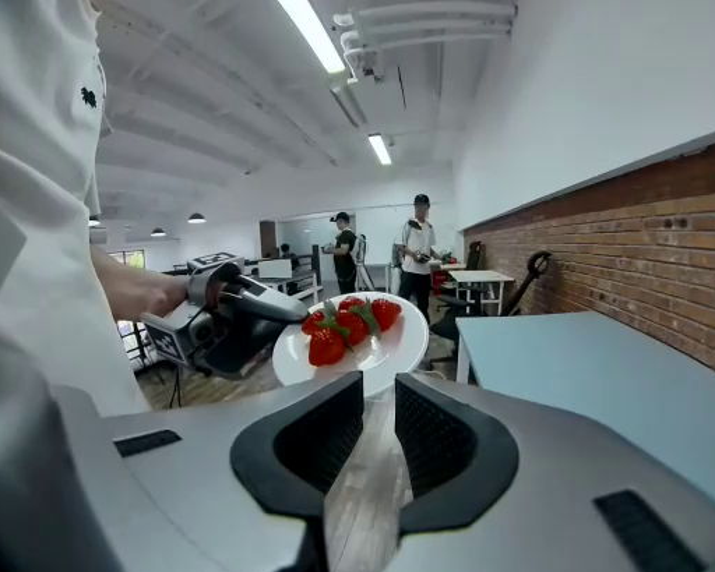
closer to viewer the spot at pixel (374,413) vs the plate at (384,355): the plate at (384,355)
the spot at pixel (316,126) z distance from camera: 3.20 meters
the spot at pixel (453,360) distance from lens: 1.86 meters
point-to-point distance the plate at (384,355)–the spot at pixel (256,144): 4.85 meters
